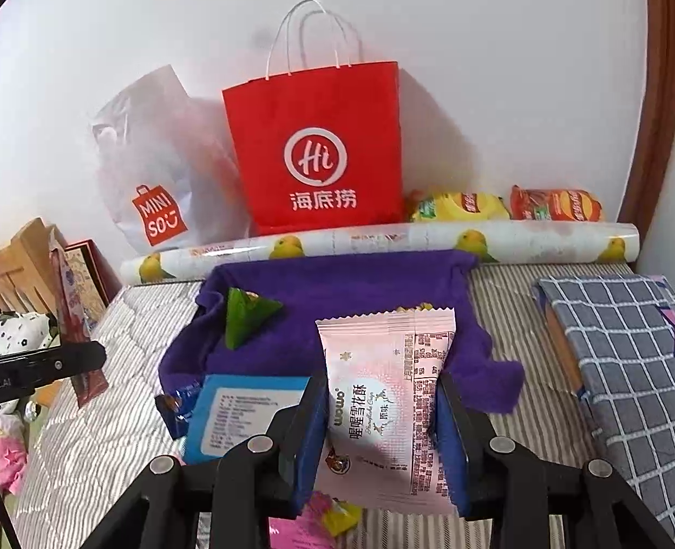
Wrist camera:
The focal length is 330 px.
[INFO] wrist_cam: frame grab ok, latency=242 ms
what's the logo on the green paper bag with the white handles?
bag's red, logo is a circled "Hi"
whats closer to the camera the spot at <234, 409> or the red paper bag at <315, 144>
In the depth comparison of the spot at <234, 409> and the red paper bag at <315, 144>, the closer one is the spot at <234, 409>.
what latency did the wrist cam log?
It logged 242 ms.
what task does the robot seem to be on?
Looks like it's picking up and moving packaged items on the bed.
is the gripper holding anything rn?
Yes, it's got a pink wowo snack packet between its jaws.
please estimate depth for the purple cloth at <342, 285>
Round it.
The z-distance from the camera to the purple cloth at <342, 285> is 0.44 meters.
